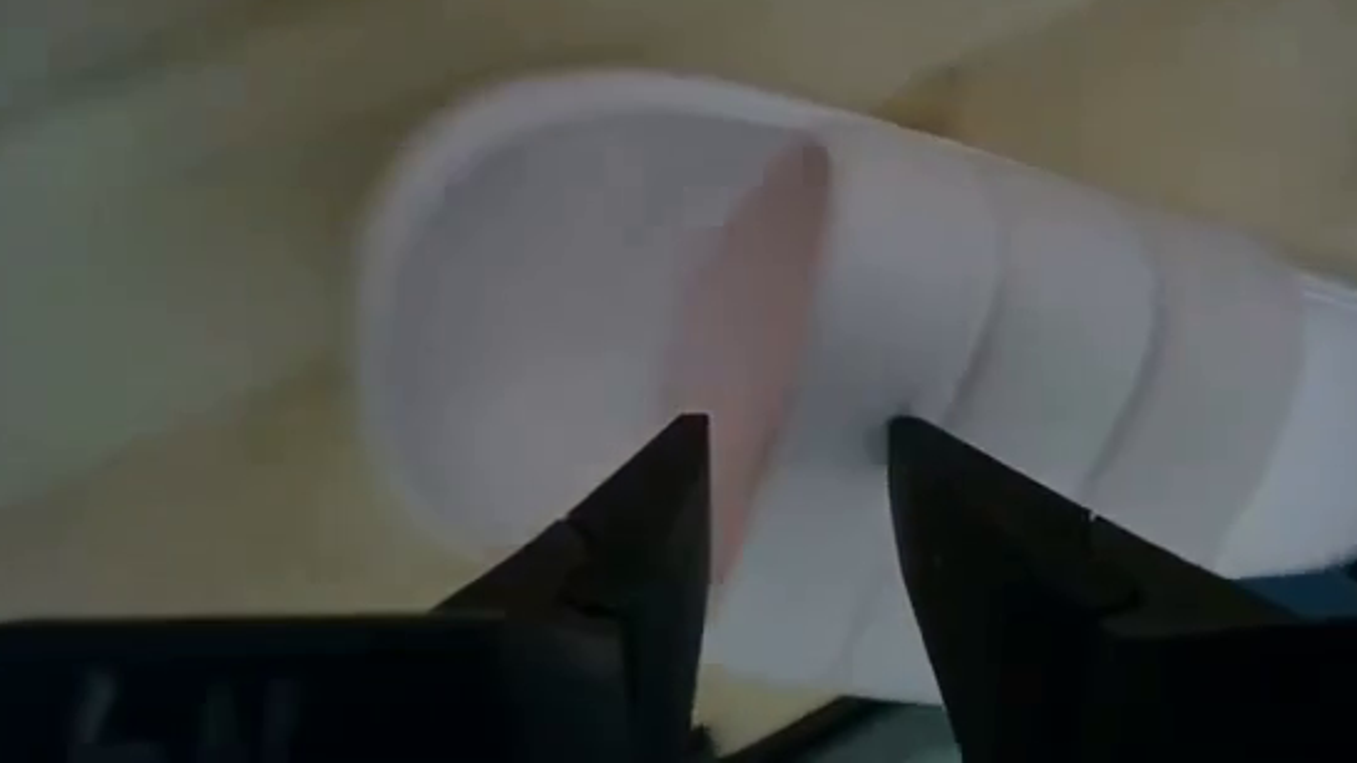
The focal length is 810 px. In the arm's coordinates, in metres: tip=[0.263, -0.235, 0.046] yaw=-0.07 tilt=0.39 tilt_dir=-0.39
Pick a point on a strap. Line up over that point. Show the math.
Strap: pixel (1097, 354)
Going straight down, the gripper lands at: (793, 449)
Offset right in the image ~ 0.051 m
Offset up in the image ~ 0.006 m
Image right, in the arm's axes = (cos(yaw), sin(yaw)) = (cos(-0.07), sin(-0.07)) = (0.998, -0.070)
Image up, in the arm's axes = (-sin(yaw), cos(yaw)) = (0.070, 0.998)
Move = offset right * image right + offset up * image up = 0.051 * (0.998, -0.070) + 0.006 * (0.070, 0.998) = (0.051, 0.002) m
New position = tip + move = (0.263, -0.235) + (0.051, 0.002) = (0.314, -0.233) m
Length of the move = sqrt(0.051**2 + 0.002**2) = 0.051 m
Lined up already (within 0.02 m)? 0.051 >= 0.02, so no
